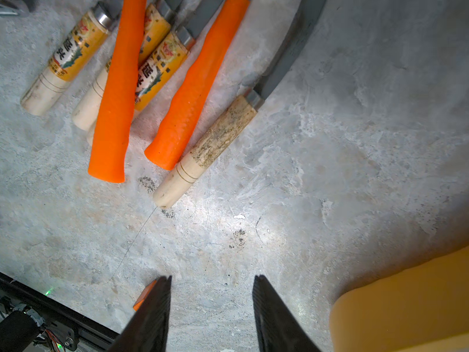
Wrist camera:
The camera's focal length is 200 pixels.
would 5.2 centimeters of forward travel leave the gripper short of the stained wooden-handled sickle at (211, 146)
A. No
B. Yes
B.

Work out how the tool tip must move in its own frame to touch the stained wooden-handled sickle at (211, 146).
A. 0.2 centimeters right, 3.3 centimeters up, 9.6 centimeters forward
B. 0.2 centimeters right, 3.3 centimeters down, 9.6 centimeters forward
A.

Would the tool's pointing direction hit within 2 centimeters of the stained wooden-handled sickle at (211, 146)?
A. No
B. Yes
A.

